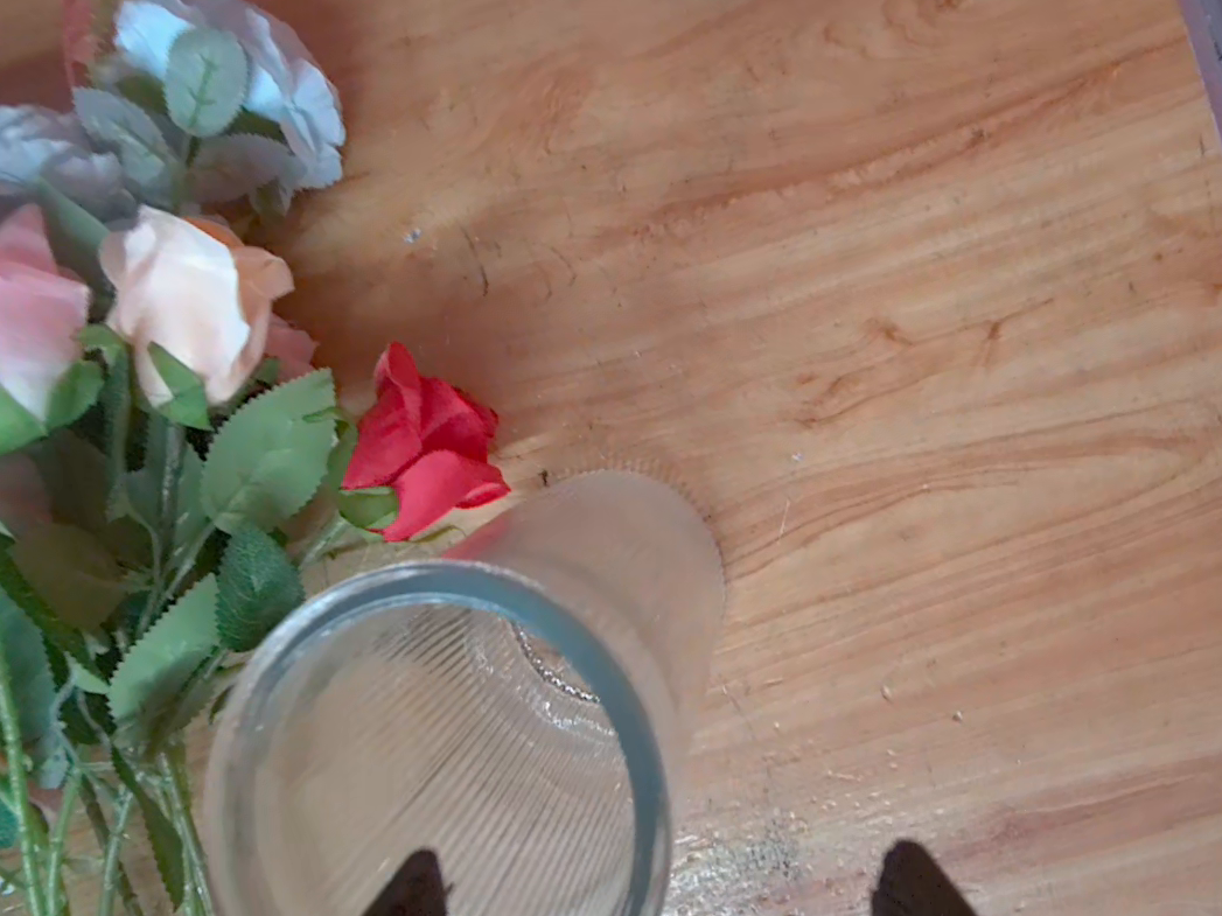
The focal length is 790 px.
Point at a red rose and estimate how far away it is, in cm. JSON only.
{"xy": [425, 434], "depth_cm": 26.0}
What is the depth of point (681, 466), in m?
0.308
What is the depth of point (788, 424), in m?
0.306
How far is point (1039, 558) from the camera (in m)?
0.300
